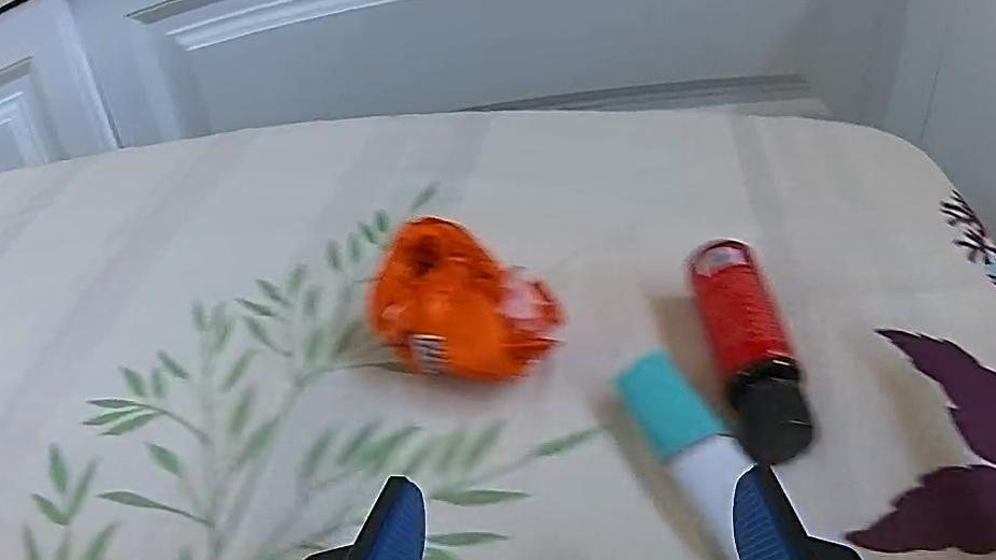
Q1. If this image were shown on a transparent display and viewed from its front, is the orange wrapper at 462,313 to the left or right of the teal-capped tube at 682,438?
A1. left

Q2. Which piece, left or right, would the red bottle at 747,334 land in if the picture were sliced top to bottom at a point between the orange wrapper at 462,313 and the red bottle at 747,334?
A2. right

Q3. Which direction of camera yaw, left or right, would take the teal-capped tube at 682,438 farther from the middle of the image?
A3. left

